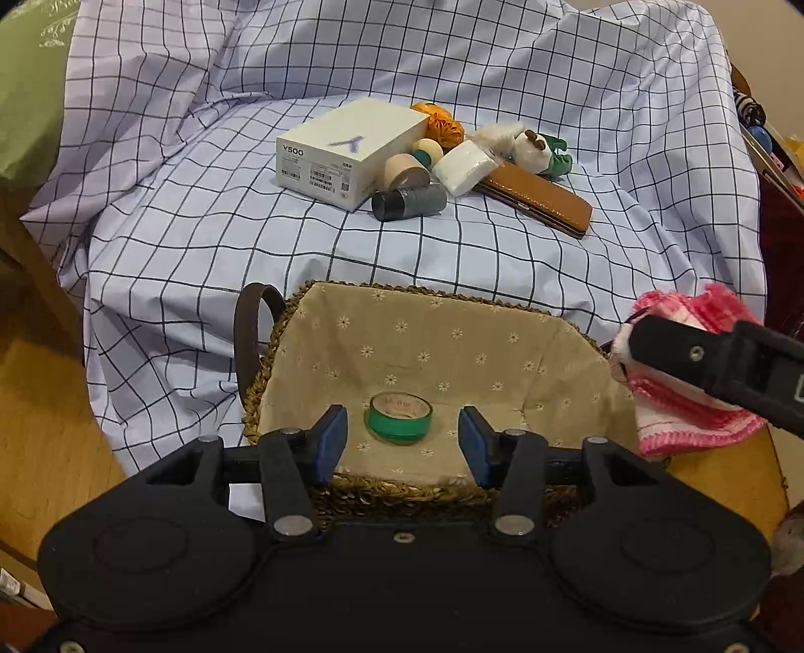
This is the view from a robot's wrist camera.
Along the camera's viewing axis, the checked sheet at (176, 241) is 29.0 centimetres out.
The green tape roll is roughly 4.9 centimetres across.
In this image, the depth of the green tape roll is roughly 26.7 centimetres.
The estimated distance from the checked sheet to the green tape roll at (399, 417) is 25.2 centimetres.
